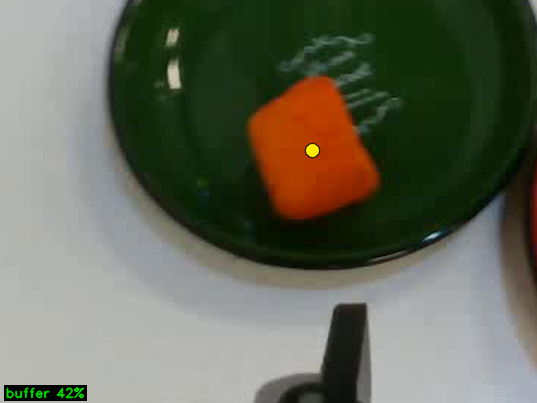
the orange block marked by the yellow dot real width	5.0 cm.
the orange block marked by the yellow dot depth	41.9 cm.
